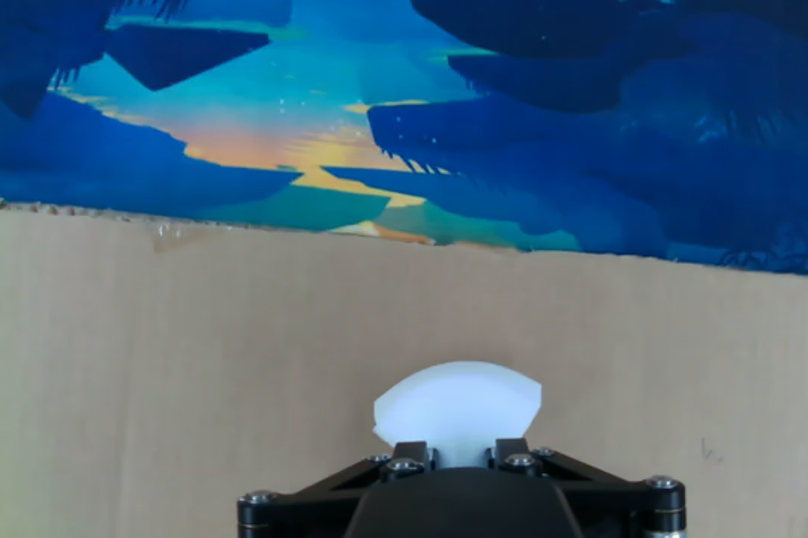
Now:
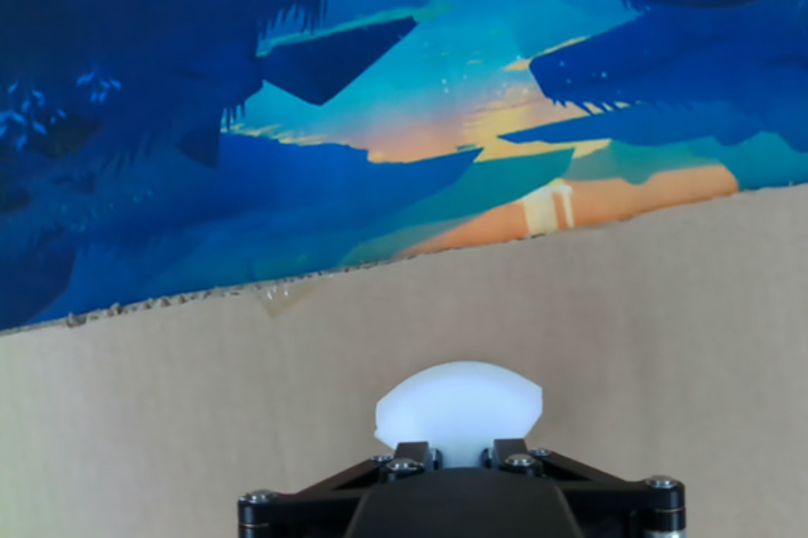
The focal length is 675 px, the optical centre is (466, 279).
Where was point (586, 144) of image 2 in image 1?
[402, 197]
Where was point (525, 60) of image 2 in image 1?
[364, 105]
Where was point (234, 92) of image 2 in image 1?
[73, 56]
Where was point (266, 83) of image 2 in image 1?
[106, 55]
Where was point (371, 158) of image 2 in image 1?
[188, 152]
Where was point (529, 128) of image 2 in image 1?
[353, 167]
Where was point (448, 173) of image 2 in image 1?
[262, 187]
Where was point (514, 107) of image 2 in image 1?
[343, 144]
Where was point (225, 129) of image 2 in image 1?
[52, 88]
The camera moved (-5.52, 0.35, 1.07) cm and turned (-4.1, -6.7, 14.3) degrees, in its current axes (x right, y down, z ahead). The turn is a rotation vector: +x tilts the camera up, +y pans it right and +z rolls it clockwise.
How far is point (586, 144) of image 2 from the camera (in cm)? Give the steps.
Match in image 1: (402, 197)
Lens distortion: small
Corrected for the turn = (402, 197) rotated by (4.1, 6.7, -14.3) degrees = (456, 157)
Disparity in x = 456 - 586 = -130 px
Pixels from centre = 456 - 466 = -10 px
Depth = (focal length * move right - pixels from centre * move ahead) / disparity = (675 * (-5.52) - (-10) * 1.07) / (-130) = (-3726 - (-10.7)) / (-130) = -3715.3 / (-130) = 28.6 cm
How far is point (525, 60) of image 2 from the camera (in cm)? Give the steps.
Match in image 1: (364, 105)
Lens distortion: small
Corrected for the turn = (364, 105) rotated by (4.1, 6.7, -14.3) degrees = (396, 77)
Disparity in x = 396 - 525 = -129 px
Pixels from centre = 396 - 466 = -70 px
Depth = (focal length * move right - pixels from centre * move ahead) / disparity = (675 * (-5.52) - (-70) * 1.07) / (-129) = (-3726 - (-74.9)) / (-129) = -3651.1 / (-129) = 28.3 cm
